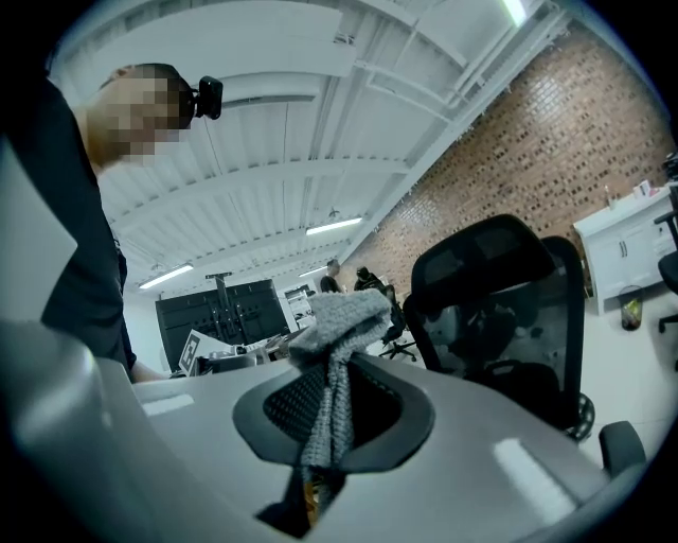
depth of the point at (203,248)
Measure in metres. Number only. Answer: 2.50
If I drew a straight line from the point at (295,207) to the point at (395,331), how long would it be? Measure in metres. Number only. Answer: 2.58
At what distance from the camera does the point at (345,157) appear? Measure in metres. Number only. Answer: 2.02
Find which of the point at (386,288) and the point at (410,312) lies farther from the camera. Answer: point at (386,288)
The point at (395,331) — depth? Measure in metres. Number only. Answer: 2.04
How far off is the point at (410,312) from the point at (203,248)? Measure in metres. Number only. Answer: 3.50
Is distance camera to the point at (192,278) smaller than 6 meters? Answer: yes
